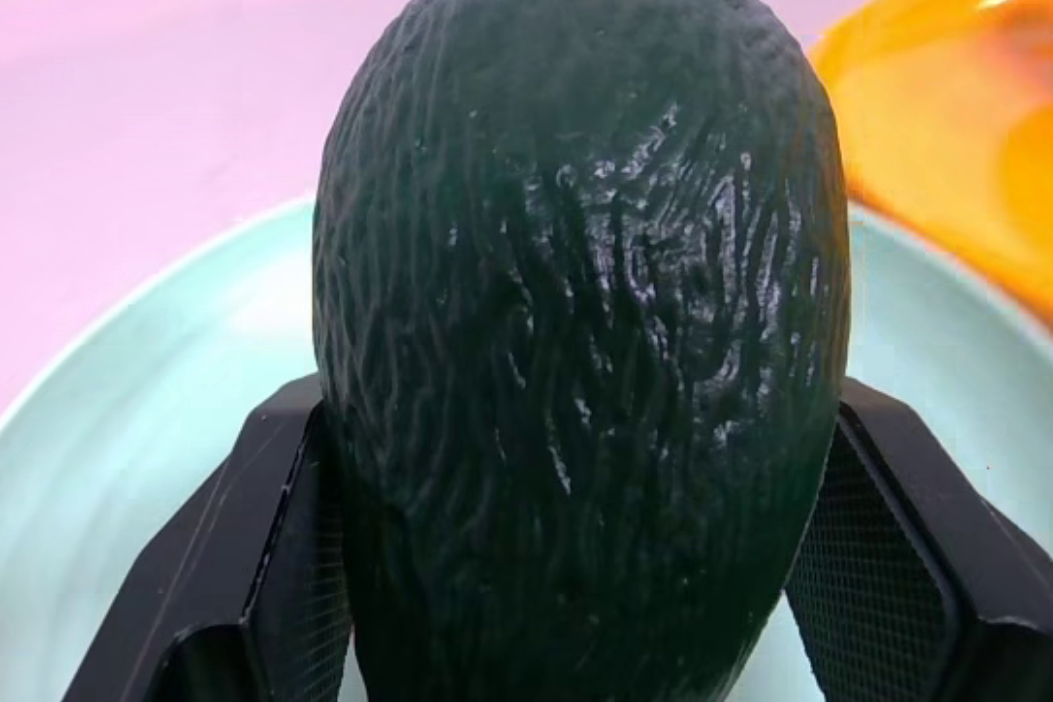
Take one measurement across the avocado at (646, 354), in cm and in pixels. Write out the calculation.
True size ≈ 4.9 cm
Edge pixels: (317, 354), (846, 354)
Apparent size = 846 - 317 = 529 px
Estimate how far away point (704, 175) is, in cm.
6.2
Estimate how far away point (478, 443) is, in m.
0.062
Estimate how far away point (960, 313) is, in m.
0.146
